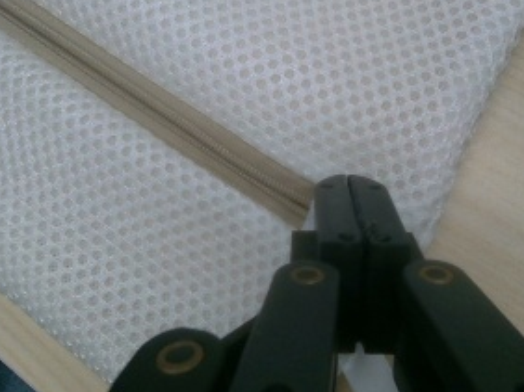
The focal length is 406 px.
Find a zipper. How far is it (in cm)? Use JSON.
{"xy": [131, 92], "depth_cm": 14.5}
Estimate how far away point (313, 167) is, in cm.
11.5
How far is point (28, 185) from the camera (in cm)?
14.1
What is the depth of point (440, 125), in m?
0.127
